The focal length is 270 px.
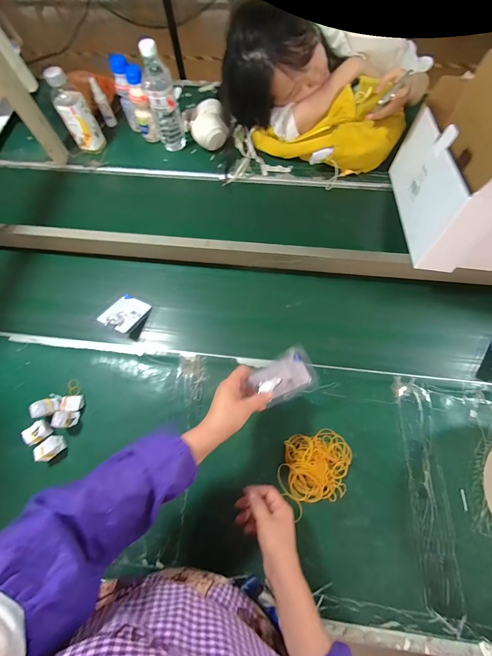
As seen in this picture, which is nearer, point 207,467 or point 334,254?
point 207,467

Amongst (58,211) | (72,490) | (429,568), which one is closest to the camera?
(72,490)

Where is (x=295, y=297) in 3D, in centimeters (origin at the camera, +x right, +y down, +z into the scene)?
(11.3, -7.0, 61.7)

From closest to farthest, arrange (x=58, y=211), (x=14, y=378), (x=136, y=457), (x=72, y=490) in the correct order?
1. (x=72, y=490)
2. (x=136, y=457)
3. (x=14, y=378)
4. (x=58, y=211)

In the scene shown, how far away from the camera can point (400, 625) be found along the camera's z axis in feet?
1.380

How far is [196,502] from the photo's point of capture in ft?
1.605

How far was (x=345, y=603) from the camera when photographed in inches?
16.92

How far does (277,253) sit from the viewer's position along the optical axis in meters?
0.599

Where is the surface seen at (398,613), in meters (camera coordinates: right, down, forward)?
(0.240, 0.448, 0.425)

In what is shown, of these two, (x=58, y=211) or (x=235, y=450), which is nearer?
(x=235, y=450)

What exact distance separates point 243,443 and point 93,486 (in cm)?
27.8

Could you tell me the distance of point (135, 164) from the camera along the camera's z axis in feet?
2.670

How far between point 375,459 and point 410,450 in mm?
69

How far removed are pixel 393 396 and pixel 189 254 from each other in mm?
553

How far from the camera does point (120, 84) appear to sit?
714mm

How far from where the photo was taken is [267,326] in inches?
25.23

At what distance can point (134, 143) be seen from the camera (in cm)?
82.8

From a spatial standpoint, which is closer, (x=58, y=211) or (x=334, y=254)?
(x=334, y=254)

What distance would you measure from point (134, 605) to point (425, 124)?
0.952 meters

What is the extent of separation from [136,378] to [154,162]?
651 millimetres

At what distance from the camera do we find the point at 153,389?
1.840 feet

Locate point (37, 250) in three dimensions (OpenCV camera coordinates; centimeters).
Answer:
(-52.2, -19.4, 67.6)

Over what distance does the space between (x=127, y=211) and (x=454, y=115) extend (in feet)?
2.867
